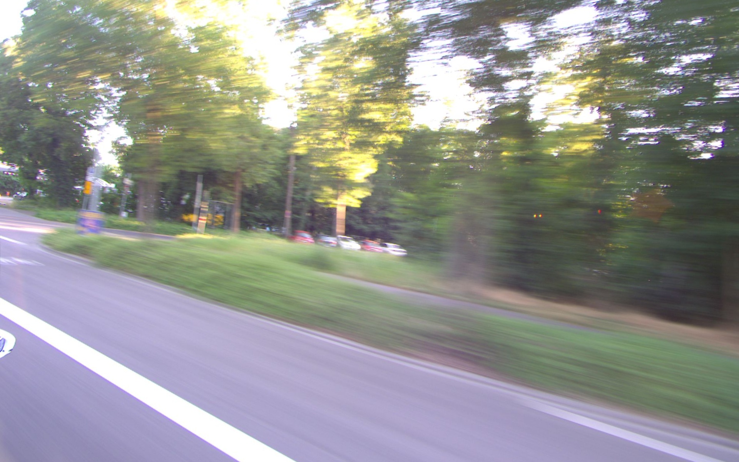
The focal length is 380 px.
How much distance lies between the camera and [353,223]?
42393 millimetres

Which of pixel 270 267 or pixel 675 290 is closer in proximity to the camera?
pixel 270 267

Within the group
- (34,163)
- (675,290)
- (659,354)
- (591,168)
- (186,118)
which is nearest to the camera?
(659,354)

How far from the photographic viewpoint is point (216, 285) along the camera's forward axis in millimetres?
7660

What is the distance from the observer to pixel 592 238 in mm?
11913

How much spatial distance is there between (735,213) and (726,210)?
0.38 metres

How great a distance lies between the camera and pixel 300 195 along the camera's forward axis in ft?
137

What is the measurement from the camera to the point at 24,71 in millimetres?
7854

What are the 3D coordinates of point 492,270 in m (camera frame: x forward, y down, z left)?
(13.78, 1.03, -4.40)

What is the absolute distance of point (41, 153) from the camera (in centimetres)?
3418

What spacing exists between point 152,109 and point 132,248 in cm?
368

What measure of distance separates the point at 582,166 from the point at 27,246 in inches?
609

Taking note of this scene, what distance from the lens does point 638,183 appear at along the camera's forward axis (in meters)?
11.3

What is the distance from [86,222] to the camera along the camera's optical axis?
1334 cm

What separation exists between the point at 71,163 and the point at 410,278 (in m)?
40.7

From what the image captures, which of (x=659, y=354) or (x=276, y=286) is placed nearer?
(x=659, y=354)

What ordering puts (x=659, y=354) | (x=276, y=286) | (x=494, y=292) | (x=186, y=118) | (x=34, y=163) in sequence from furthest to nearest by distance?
(x=34, y=163) > (x=494, y=292) > (x=186, y=118) > (x=276, y=286) > (x=659, y=354)

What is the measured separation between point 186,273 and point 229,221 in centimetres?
3395

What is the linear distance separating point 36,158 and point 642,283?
45.7 metres

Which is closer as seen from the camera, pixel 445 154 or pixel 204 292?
pixel 445 154

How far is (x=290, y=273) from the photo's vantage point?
25.3 feet

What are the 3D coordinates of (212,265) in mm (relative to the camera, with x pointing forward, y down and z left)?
(8474, 524, 3534)

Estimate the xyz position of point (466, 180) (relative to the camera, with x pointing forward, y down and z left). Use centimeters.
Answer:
(588, -91, -148)
